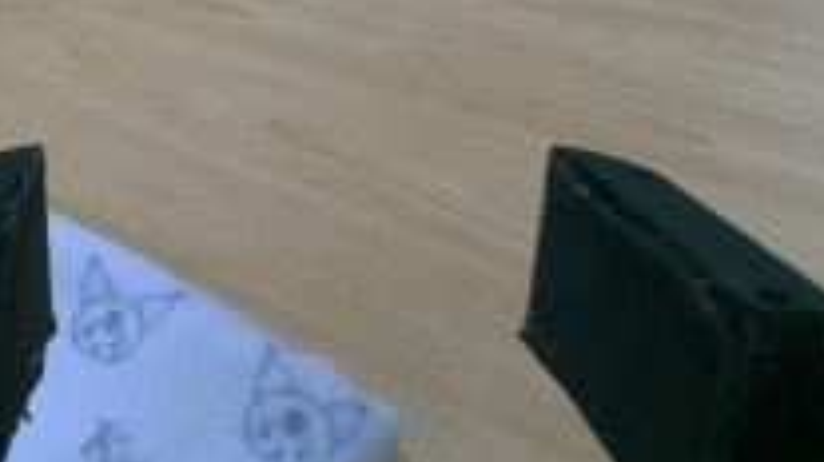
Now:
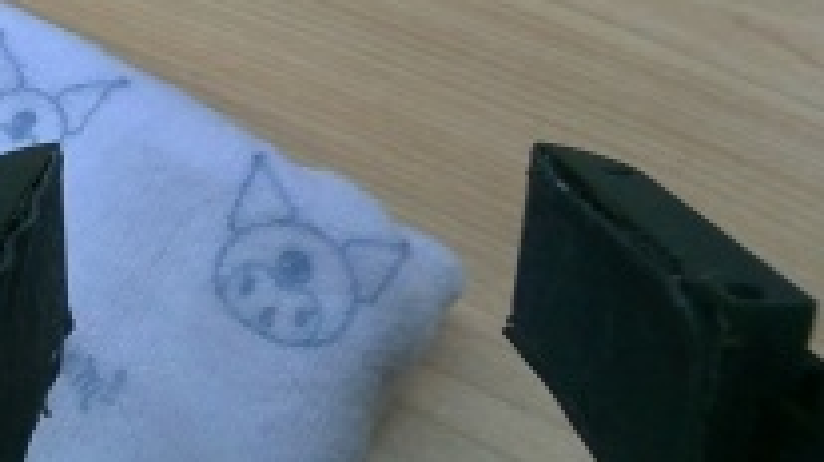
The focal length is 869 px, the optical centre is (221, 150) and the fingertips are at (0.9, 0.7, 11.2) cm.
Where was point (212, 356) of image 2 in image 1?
out of view
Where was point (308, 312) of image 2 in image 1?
[304, 451]
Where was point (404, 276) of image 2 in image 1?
[365, 427]
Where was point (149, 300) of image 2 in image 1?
[202, 442]
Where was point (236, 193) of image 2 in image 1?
[257, 372]
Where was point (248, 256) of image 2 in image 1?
[266, 414]
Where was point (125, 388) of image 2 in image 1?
out of view
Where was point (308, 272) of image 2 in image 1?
[304, 425]
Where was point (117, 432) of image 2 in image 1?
out of view
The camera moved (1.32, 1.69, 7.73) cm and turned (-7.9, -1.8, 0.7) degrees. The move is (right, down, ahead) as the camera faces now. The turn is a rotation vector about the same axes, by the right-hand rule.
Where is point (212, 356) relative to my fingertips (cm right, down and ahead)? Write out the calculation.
Match in image 1: out of view, so can't triangulate
Estimated depth ≈ 12.3 cm
Right of the camera = (x - centre x) * depth / focal length = (212 - 221) * 12.3 / 869 = -0.1 cm
Down from the camera = (y - centre y) * depth / focal length = (356 - 150) * 12.3 / 869 = 2.9 cm
Offset = (right, down, depth) - fingertips = (-0.1, 2.9, 12.3) - (0.9, 0.7, 11.2) = (-1.0, 2.2, 1.1) cm
Between the fingers? no
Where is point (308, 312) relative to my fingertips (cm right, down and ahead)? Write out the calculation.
Match in image 1: (304, 451)
Lens distortion: small
With the camera's turn undone = (304, 451) rotated by (7.9, 1.8, -0.7) degrees = (331, 322)
Disparity in x = 331 - 308 = 23 px
Pixels from centre = 331 - 221 = 110 px
Depth = (focal length * move right - pixels from centre * move ahead) / disparity = (869 * 1.32 - 110 * 7.73) / 23 = (1147.08 - 850.3) / 23 = 296.78 / 23 = 12.9 cm
Right of the camera = (x - centre x) * depth / focal length = (308 - 221) * 12.9 / 869 = 1.3 cm
Down from the camera = (y - centre y) * depth / focal length = (312 - 150) * 12.9 / 869 = 2.4 cm
Offset = (right, down, depth) - fingertips = (1.3, 2.4, 12.9) - (0.9, 0.7, 11.2) = (0.4, 1.7, 1.7) cm
Between the fingers? no
